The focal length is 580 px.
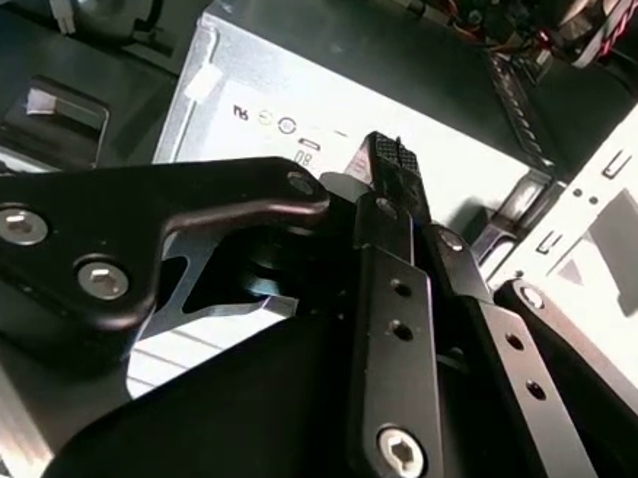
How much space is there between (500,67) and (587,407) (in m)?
0.244

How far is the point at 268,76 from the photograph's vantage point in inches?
7.82

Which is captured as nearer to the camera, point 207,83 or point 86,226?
point 86,226

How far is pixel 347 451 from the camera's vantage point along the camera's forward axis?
6.3 centimetres

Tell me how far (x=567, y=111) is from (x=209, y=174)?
0.634 feet

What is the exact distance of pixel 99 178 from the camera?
0.090 meters

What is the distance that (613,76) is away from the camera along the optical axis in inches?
7.54

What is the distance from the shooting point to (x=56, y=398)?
0.070 meters

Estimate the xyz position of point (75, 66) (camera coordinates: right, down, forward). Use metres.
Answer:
(-0.136, -0.097, 0.324)

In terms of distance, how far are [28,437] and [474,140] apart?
17.4 cm

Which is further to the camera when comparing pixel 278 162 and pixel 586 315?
pixel 586 315

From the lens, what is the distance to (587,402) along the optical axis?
100mm

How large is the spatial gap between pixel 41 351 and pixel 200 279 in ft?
0.120

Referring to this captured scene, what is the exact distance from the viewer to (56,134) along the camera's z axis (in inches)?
8.72

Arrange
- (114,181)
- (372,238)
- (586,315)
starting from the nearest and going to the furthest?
(114,181) → (372,238) → (586,315)

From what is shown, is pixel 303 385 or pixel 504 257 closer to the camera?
pixel 303 385

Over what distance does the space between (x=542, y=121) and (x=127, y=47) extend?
0.246 metres

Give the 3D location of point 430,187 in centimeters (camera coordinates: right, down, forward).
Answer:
(4.3, -2.0, 21.9)

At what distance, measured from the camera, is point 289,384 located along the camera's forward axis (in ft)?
0.254

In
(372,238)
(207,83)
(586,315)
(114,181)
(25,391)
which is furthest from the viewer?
(586,315)

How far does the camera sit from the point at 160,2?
0.333m

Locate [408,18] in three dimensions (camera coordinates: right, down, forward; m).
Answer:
(0.049, -0.121, 0.308)

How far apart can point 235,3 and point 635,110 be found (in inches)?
5.61
